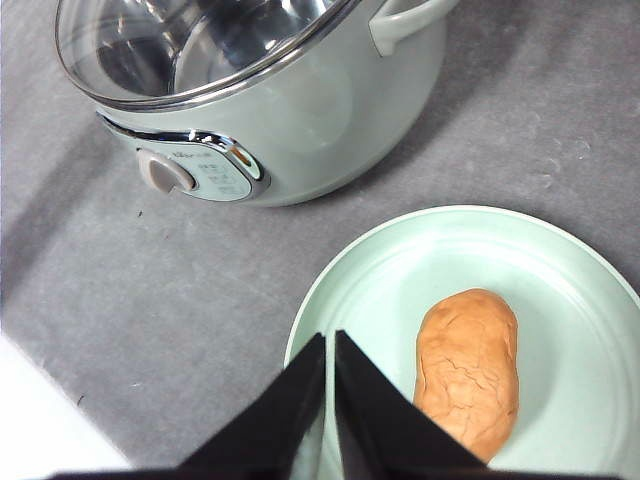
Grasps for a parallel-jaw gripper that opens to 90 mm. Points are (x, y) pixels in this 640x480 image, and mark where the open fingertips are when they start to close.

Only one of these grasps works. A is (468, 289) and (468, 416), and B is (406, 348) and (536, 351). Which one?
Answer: B

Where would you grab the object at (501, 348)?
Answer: [[402, 365], [541, 377]]

